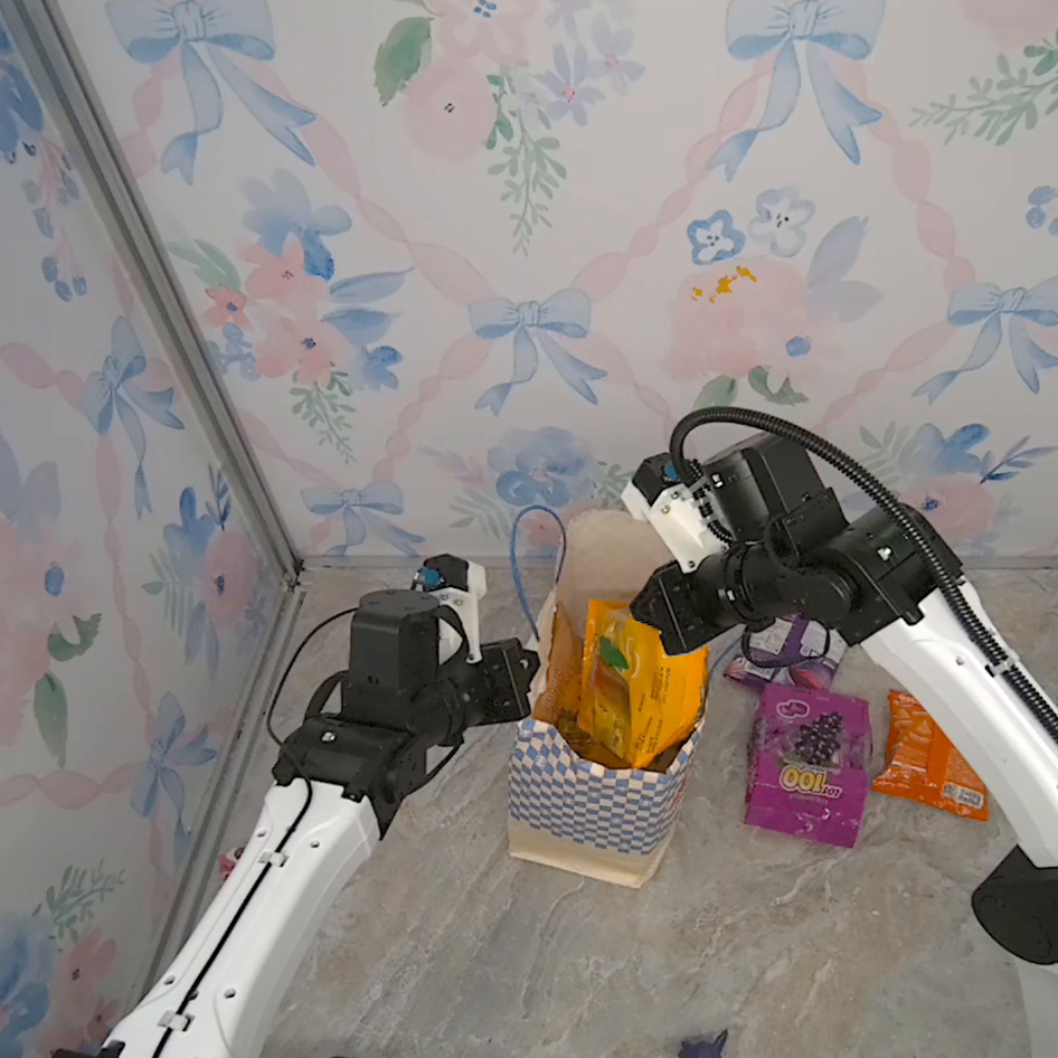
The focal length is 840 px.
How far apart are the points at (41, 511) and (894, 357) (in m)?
0.92
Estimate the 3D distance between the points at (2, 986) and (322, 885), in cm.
43.8
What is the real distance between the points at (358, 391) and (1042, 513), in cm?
95.5
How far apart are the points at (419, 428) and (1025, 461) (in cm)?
81.4
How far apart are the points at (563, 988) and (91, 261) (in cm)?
87.4
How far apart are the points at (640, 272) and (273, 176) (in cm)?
39.2
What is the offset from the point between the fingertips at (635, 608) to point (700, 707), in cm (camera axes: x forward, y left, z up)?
0.6, -5.7, -8.7
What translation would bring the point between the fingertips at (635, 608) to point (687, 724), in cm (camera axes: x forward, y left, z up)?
0.1, -4.5, -10.1
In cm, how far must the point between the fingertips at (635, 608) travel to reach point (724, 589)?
13.9
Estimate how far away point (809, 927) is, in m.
0.89
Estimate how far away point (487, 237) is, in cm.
90.7
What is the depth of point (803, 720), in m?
0.98
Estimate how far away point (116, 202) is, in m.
0.84
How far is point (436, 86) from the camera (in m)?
0.80
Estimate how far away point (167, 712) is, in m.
0.96
